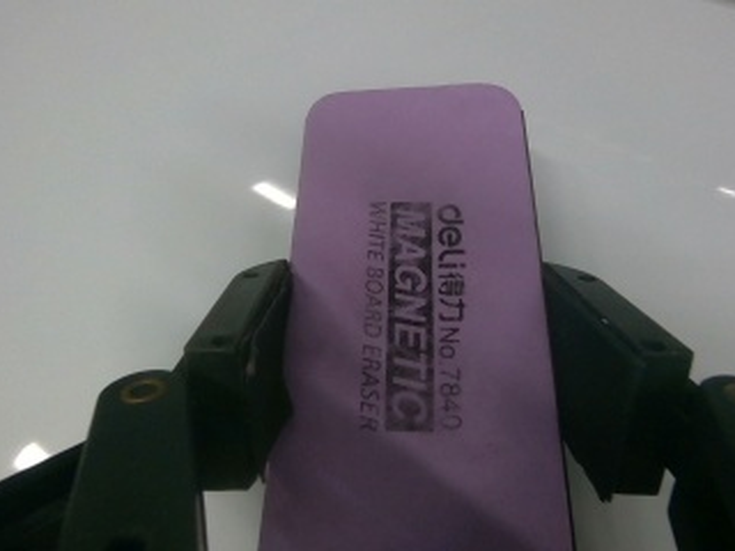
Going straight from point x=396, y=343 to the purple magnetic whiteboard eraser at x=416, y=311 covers 0.7 centimeters.
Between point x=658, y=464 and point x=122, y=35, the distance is 20.5 centimeters.
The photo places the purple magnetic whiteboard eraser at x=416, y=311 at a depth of 8.6 centimeters.
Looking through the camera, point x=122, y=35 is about 18.0 centimeters away.
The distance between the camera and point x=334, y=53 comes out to 16.6 centimeters.
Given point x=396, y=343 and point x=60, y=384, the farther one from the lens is point x=60, y=384.
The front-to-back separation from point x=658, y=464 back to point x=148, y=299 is 6.5 centimeters.
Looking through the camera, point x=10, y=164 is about 15.9 centimeters away.
